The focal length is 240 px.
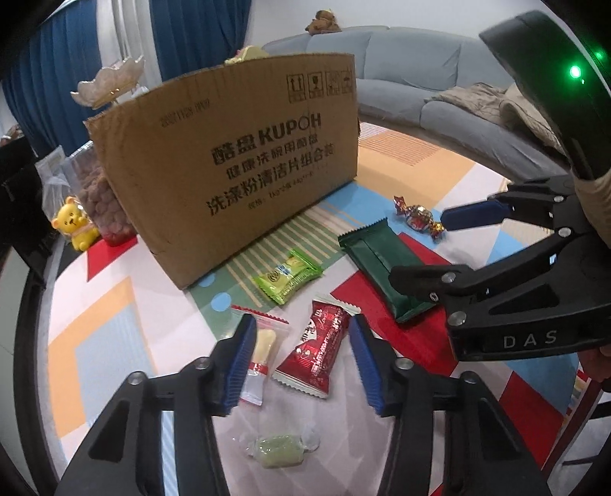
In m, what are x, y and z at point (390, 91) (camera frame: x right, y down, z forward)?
(0.377, -0.723, 0.767)

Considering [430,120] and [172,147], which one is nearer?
[172,147]

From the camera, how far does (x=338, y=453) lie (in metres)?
0.098

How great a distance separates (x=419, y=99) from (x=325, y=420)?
109.4 centimetres

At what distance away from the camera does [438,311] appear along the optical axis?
150 mm

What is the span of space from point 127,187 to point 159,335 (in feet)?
0.385

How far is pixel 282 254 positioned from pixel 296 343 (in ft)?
0.268

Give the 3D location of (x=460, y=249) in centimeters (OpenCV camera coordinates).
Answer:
(14.9, -1.0, 18.7)

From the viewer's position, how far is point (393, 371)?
7.1 centimetres

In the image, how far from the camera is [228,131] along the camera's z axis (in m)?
0.135

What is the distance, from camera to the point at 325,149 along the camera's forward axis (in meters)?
0.207

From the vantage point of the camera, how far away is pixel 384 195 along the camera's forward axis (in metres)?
0.249

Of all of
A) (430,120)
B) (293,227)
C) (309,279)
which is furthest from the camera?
(430,120)

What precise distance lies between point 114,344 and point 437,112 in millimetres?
1086

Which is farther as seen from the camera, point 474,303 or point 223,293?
point 223,293

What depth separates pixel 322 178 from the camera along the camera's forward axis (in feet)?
0.745

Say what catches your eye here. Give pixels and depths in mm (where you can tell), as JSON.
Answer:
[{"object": "yellow snack", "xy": [259, 351]}, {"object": "tiered dish", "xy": [110, 81]}, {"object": "pale green candy", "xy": [281, 450], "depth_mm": 95}, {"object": "foil-wrapped candy", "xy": [418, 219], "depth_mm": 199}, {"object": "red packet", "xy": [316, 347], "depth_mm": 126}, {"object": "yellow bear toy", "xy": [74, 227]}]

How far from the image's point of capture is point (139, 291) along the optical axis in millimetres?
190
